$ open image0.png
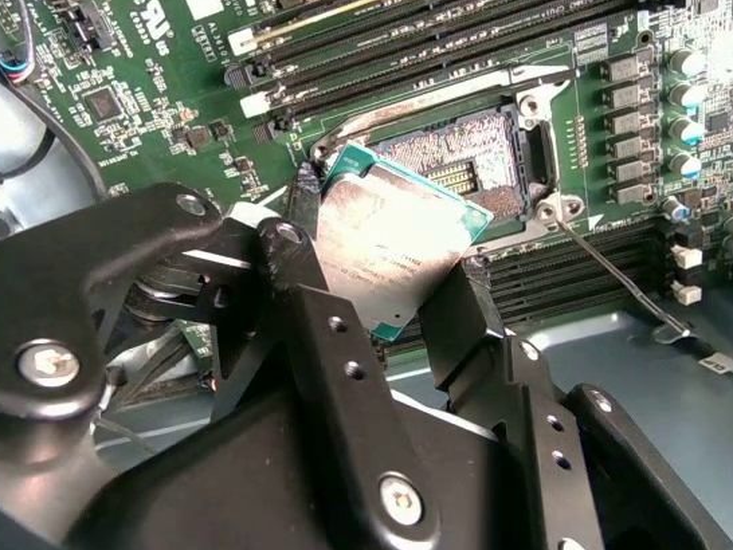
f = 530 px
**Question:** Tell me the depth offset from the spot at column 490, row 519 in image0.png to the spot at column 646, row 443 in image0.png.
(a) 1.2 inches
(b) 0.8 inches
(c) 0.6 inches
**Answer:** (a)

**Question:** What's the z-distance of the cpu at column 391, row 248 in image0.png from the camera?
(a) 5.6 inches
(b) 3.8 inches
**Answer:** (a)

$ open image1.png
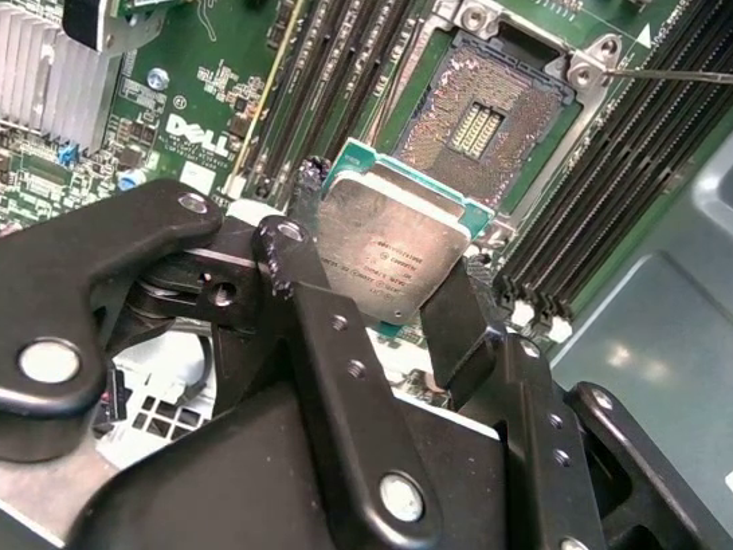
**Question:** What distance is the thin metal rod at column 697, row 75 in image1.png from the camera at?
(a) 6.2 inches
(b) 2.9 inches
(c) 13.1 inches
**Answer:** (a)

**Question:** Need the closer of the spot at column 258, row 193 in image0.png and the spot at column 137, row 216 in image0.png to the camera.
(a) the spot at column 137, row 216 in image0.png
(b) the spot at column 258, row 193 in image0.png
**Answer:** (a)

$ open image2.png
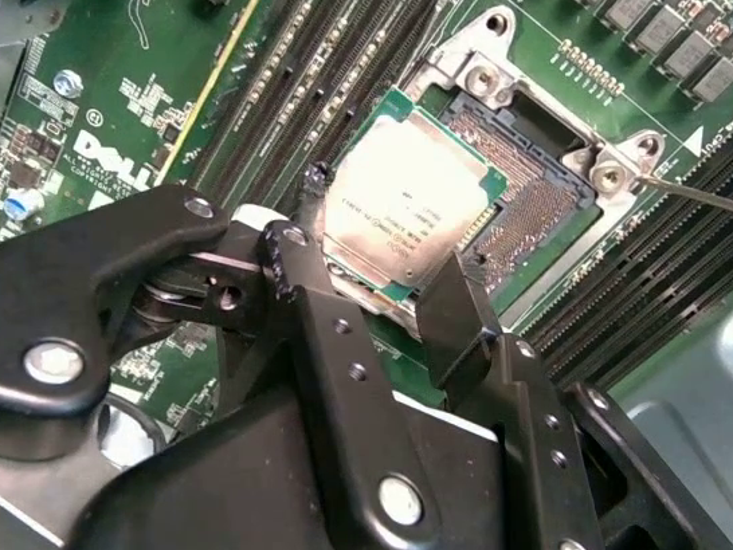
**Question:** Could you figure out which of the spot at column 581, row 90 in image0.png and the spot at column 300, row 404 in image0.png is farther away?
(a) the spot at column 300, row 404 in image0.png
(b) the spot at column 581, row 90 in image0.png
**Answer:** (b)

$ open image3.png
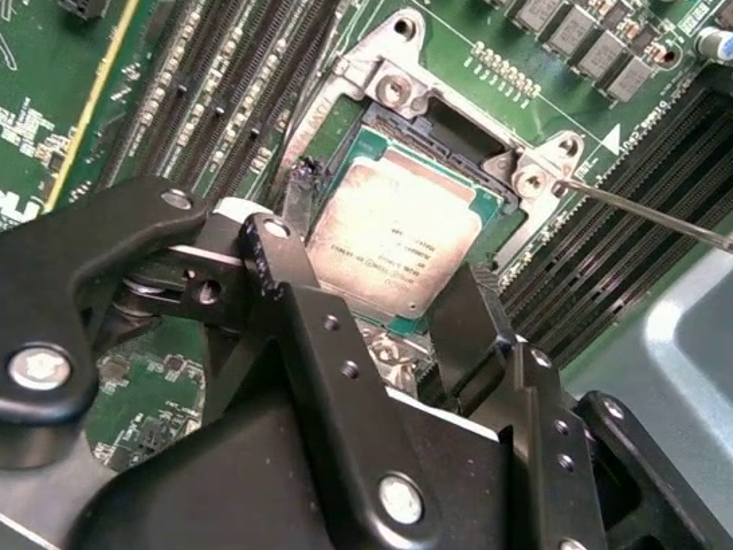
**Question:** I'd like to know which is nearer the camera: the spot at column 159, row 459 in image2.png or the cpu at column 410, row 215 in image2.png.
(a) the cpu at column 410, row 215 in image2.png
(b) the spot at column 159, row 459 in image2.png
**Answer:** (b)

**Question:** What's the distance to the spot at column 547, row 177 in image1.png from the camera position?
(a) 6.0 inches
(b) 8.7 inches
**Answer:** (b)

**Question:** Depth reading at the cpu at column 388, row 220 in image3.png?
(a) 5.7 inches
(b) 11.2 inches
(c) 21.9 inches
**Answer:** (a)

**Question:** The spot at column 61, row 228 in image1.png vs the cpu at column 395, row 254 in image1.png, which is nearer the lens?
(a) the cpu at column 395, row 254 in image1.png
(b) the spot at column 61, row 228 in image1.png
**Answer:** (b)

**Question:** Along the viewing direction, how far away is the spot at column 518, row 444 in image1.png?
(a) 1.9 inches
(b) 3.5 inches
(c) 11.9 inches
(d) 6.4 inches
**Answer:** (b)

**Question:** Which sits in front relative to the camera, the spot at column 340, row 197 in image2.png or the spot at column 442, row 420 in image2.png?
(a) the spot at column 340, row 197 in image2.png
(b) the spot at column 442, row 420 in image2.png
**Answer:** (b)

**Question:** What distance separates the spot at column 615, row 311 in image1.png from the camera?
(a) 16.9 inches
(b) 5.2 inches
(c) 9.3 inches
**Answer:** (c)

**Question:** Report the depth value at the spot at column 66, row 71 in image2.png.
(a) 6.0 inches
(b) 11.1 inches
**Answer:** (a)

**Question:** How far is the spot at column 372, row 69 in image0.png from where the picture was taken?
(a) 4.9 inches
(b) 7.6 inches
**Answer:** (b)

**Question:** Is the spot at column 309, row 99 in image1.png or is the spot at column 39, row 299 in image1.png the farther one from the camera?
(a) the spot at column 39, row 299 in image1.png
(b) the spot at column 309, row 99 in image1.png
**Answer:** (b)

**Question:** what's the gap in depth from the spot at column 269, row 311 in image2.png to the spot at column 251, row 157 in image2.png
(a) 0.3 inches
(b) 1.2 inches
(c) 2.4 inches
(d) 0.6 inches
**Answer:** (c)

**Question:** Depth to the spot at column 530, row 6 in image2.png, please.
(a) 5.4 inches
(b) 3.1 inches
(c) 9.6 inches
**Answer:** (a)

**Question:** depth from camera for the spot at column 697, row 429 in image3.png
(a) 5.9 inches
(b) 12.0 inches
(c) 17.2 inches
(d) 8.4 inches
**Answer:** (a)

